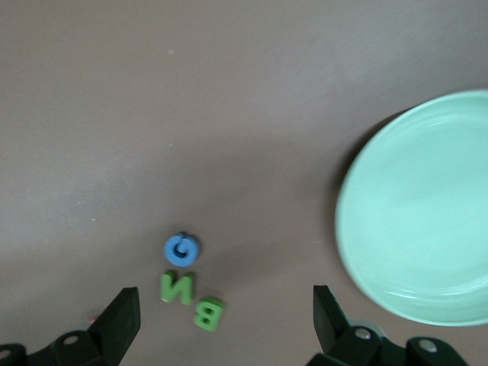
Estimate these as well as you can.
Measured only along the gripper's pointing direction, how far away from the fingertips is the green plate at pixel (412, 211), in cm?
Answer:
9.8 cm
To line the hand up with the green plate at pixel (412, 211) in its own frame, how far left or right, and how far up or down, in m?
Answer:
0.160 m to the right, 0.024 m up
